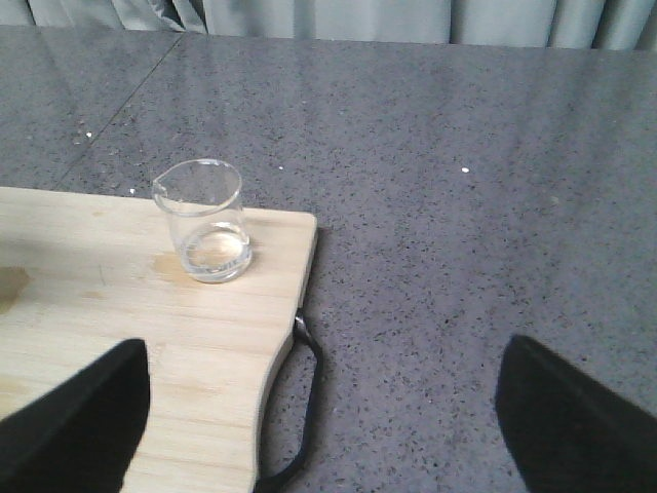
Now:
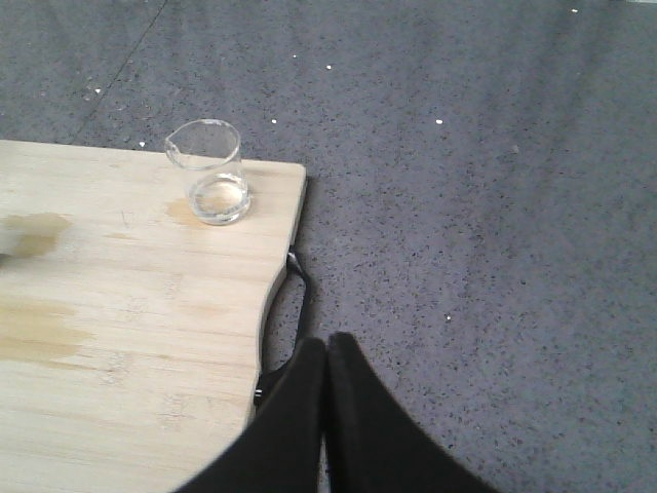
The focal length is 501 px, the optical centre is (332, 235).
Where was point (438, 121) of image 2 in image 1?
[464, 169]
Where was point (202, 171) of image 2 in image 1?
[195, 217]
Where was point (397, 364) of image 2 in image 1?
[434, 466]
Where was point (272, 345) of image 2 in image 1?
[273, 437]
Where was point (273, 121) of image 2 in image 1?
[280, 168]
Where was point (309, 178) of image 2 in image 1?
[320, 229]
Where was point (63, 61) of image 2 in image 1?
[55, 104]
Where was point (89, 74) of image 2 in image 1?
[82, 118]
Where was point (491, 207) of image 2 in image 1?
[534, 266]
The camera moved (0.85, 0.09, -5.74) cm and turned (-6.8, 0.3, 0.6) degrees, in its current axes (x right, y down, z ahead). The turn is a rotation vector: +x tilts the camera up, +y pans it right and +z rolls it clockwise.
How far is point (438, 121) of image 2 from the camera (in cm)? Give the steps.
In image 1: (464, 169)
Lens distortion: small
Without the rotation = (464, 169) rotated by (6.8, -0.3, -0.6) degrees = (463, 106)
Shift in x = 463 - 438 = 25 px
Pixels from centre = 463 - 332 = 131 px
Depth = (focal length × move right - pixels from centre × move ahead) / shift = (501 × 0.85 - 131 × (-5.74)) / 25 = (425.85 - (-751.94)) / 25 = 1177.79 / 25 = 47.1 cm
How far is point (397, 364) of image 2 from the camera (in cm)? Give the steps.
In image 1: (434, 466)
Lens distortion: small
Without the rotation = (434, 466) rotated by (6.8, -0.3, -0.6) degrees = (429, 396)
Shift in x = 429 - 397 = 32 px
Pixels from centre = 429 - 332 = 97 px
Depth = (focal length × move right - pixels from centre × move ahead) / shift = (501 × 0.85 - 97 × (-5.74)) / 32 = (425.85 - (-556.78)) / 32 = 982.63 / 32 = 30.7 cm
